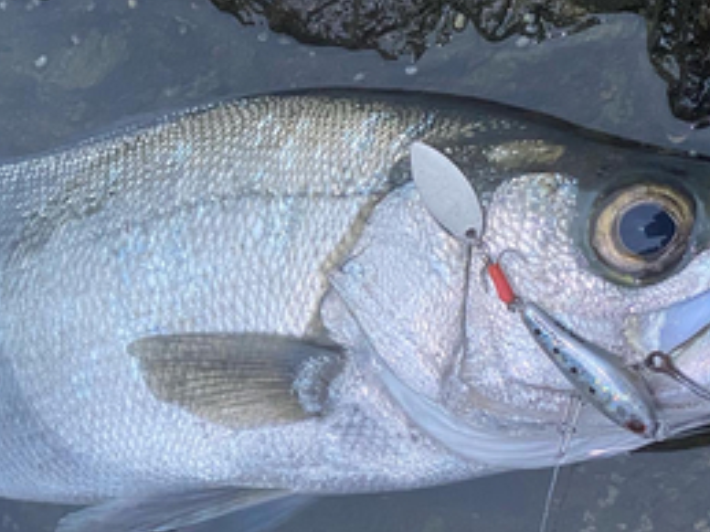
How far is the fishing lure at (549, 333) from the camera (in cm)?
35.8
